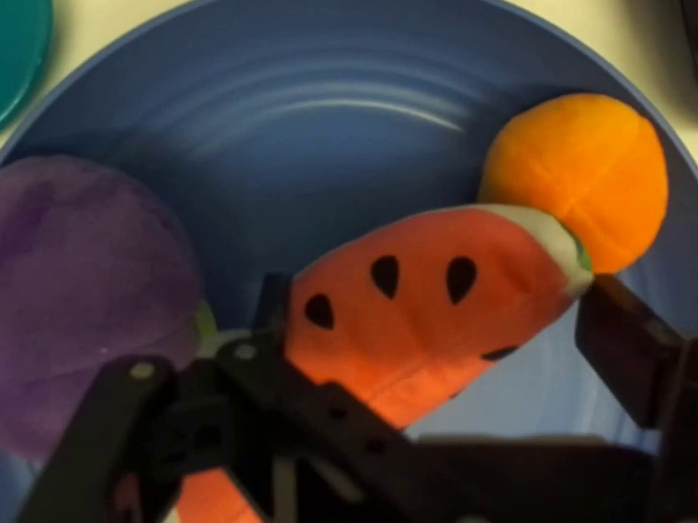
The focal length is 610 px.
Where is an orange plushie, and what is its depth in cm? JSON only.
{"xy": [582, 170], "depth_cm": 17.4}
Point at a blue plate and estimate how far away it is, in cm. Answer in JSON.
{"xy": [297, 37], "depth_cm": 20.1}
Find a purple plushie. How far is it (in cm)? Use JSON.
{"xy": [63, 280], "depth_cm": 15.1}
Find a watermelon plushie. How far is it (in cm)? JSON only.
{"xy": [431, 297], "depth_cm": 15.0}
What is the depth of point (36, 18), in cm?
19.8
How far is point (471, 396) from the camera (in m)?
0.23
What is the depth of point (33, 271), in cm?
15.1
